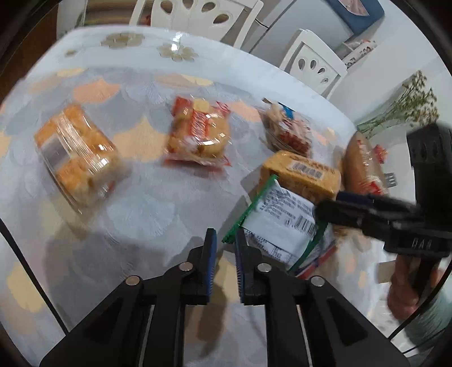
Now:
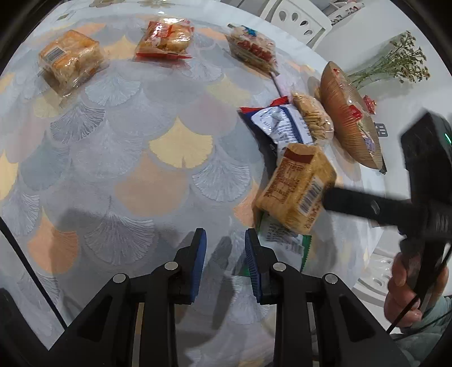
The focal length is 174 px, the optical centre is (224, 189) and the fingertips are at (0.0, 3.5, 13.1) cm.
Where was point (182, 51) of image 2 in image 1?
[221, 156]
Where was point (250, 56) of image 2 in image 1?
[287, 149]
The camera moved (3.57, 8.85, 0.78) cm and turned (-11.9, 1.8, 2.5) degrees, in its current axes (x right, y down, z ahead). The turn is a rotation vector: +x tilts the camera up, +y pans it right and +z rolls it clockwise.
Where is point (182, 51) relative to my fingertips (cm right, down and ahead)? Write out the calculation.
Same point in image 1: (221, 156)
Lens distortion: too large to triangulate
Estimated depth ≈ 14.3 cm
Right of the camera ≈ -4.6 cm
Down from the camera ≈ -15.1 cm
From the fingertips = (right, down, depth) − fingertips = (-4.6, -15.1, 14.3) − (0.0, 3.5, 13.1) = (-4.6, -18.6, 1.2) cm
Between the fingers? no
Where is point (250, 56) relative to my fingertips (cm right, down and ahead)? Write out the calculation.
Same point in image 1: (287, 149)
Lens distortion: too large to triangulate
Estimated depth ≈ 19.0 cm
Right of the camera ≈ 3.7 cm
Down from the camera ≈ -18.7 cm
From the fingertips = (right, down, depth) − fingertips = (3.7, -18.7, 19.0) − (0.0, 3.5, 13.1) = (3.7, -22.2, 5.9) cm
Between the fingers? no
